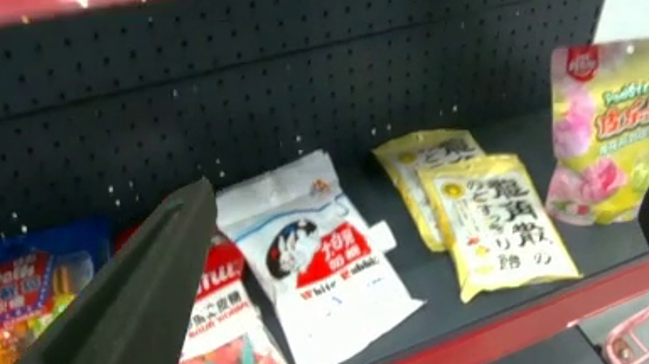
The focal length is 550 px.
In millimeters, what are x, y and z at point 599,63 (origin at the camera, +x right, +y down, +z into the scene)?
(269, -117, 523)

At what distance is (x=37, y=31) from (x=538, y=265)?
0.504 m

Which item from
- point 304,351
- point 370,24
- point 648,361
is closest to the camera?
point 304,351

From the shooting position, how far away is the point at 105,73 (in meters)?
0.548

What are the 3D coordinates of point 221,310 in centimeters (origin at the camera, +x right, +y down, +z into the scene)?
(-9.1, 11.7, 50.2)

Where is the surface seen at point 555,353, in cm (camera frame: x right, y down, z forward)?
(38.9, 28.9, 87.5)

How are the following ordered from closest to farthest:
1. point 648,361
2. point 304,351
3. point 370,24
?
point 304,351 < point 370,24 < point 648,361

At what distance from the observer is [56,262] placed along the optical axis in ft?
1.888

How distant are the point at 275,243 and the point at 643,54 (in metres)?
0.407

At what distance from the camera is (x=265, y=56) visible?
0.590 metres

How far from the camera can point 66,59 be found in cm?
53.1

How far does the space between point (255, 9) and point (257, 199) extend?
0.612 ft

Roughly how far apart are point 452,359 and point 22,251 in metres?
0.444

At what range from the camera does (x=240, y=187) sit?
23.06 inches

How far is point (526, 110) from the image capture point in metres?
0.753

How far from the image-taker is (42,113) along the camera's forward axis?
55.1cm

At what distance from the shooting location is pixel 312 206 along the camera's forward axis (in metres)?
0.579

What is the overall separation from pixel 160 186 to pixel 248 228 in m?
0.134

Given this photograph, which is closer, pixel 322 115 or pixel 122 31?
pixel 122 31

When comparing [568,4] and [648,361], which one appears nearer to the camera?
[568,4]

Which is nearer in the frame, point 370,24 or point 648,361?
point 370,24

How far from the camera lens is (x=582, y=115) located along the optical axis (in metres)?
0.527

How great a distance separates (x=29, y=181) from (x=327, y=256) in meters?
0.306
